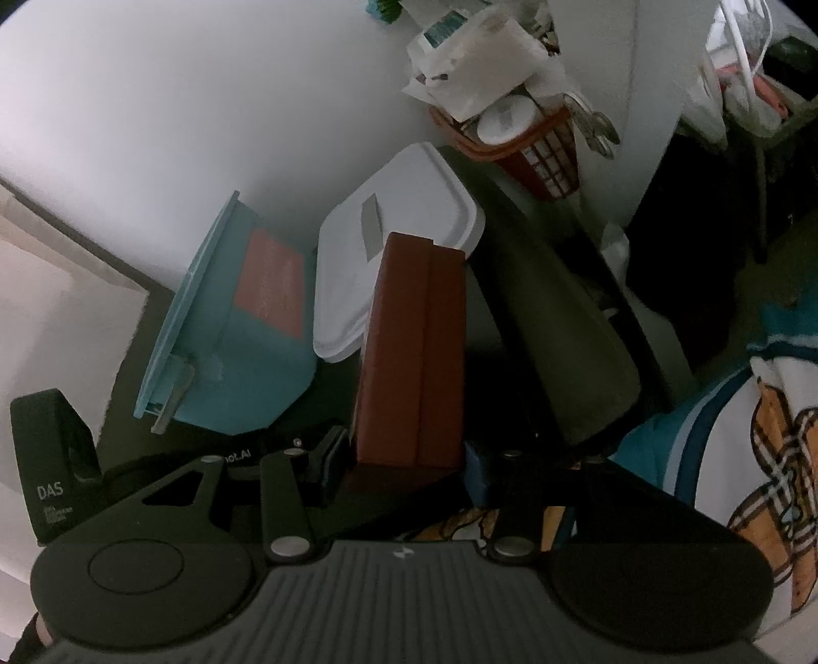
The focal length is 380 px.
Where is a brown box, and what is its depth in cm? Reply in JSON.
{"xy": [407, 434], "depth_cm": 11.7}
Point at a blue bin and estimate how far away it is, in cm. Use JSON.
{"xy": [231, 360], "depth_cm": 31.3}
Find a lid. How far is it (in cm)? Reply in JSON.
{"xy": [509, 116], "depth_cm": 23.3}
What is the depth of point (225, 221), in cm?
36.9
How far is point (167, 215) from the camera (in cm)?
51.0
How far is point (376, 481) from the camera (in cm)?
12.6
